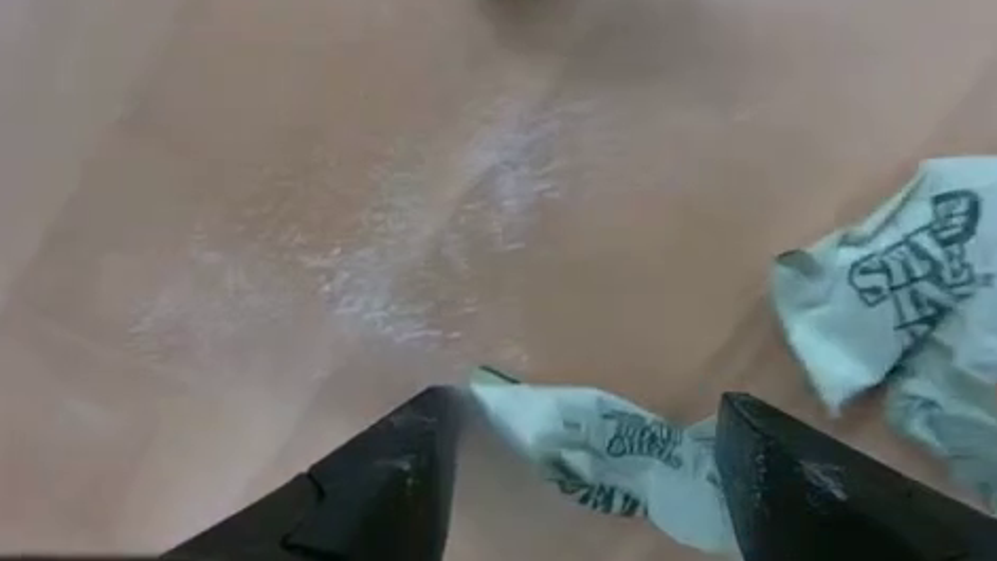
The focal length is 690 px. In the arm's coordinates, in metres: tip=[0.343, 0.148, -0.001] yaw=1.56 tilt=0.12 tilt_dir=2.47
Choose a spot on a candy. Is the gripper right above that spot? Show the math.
Candy: pixel (693, 492)
Going straight down, the gripper lands at: (597, 429)
Gap right in the picture: about 0.013 m
Gap up in the picture: about -0.007 m
Picture right, in the arm's axes = (cos(yaw), sin(yaw)) = (cos(1.56), sin(1.56)) = (0.011, 1.000)
Picture up, in the arm's axes = (-sin(yaw), cos(yaw)) = (-1.000, 0.011)
Move = gap right * picture right + gap up * picture up = 0.013 * (0.011, 1.000) + (-0.007) * (-1.000, 0.011) = (0.007, 0.013) m
New position = tip + move = (0.343, 0.148) + (0.007, 0.013) = (0.350, 0.161) m
Distance to move = sqrt(0.007^2 + 0.013^2) = 0.015 m
Lined up (within 0.02 m)? 0.015 < 0.02, so yes
